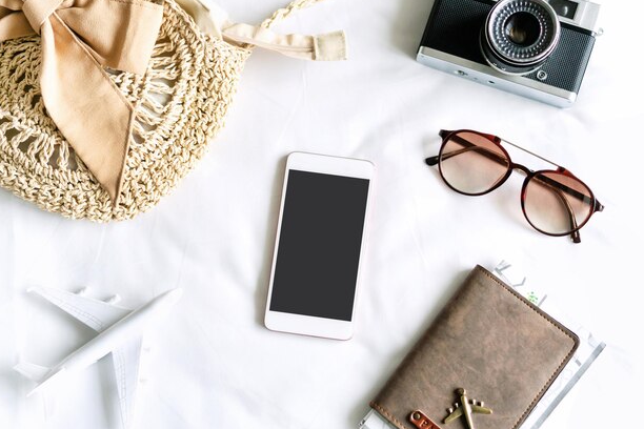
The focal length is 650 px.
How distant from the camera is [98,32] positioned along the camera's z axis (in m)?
0.58

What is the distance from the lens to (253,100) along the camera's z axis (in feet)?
2.23

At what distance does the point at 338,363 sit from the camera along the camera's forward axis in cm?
65

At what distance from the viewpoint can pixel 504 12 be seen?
1.99 ft

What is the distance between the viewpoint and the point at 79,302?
0.65 metres

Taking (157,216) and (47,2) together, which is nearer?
(47,2)

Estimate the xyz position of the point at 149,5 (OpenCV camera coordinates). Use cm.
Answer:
(-15, -19, 58)

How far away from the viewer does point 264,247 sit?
2.20 feet

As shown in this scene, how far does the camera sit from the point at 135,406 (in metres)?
0.65

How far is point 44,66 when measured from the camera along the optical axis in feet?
1.84

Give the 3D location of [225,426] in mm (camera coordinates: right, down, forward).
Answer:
(-97, 214, 657)

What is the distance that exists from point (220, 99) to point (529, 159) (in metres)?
0.32

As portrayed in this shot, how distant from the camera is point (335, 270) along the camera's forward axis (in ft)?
2.15

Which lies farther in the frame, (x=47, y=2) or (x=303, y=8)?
(x=303, y=8)

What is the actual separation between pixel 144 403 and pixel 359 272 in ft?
0.84

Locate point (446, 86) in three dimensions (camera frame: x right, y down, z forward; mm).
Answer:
(129, -132, 671)

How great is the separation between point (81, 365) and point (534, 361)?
438mm

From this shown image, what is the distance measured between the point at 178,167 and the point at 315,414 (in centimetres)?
28

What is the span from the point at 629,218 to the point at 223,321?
43 centimetres

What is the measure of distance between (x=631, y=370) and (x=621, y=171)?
199 mm
